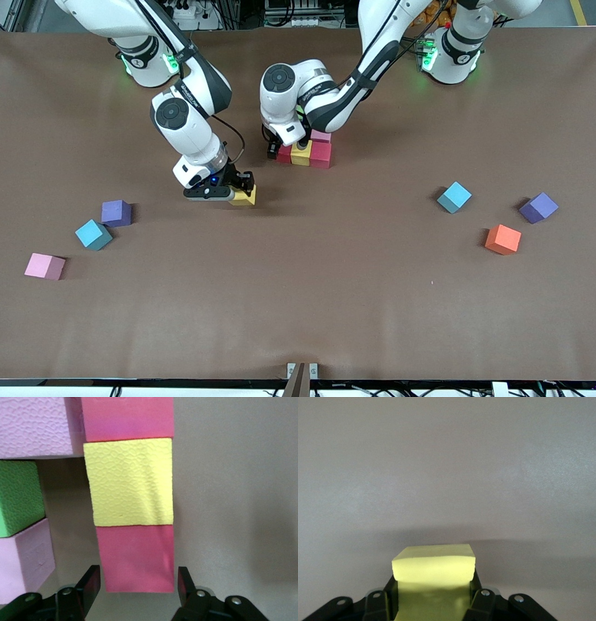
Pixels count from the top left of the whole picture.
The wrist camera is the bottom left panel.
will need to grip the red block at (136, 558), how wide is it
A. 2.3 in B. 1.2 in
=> A
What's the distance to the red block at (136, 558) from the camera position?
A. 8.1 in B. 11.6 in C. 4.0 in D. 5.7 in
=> D
